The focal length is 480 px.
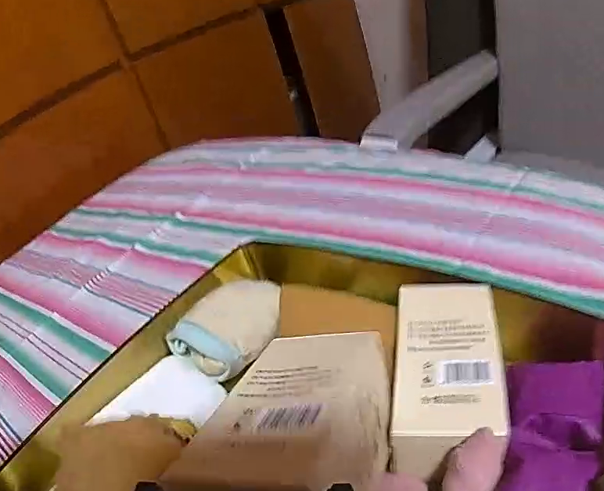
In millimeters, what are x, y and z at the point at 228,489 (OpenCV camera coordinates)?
(-19, 66, 118)

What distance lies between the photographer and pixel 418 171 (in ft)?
1.588

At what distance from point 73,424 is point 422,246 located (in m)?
0.281

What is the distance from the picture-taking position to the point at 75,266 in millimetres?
505

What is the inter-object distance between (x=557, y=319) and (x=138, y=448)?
0.213 meters

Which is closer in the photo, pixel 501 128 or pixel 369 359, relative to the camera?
pixel 369 359

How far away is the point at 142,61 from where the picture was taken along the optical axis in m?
0.849

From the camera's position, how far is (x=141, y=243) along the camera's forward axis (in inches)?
19.85

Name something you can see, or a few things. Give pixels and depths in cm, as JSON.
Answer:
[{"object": "beige box", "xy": [289, 438], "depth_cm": 13.1}, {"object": "purple cloth", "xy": [548, 447], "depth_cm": 18.2}]

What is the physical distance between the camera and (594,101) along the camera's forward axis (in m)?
0.763

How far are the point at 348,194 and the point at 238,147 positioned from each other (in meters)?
0.259

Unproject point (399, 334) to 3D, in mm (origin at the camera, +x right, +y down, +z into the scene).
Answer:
(47, 41, 226)

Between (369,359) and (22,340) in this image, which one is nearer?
(369,359)

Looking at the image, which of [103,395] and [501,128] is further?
[501,128]

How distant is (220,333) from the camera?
27.8cm

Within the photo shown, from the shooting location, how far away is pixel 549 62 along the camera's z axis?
2.621 feet

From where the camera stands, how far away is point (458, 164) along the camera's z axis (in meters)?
0.478

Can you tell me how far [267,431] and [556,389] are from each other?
14.7 cm
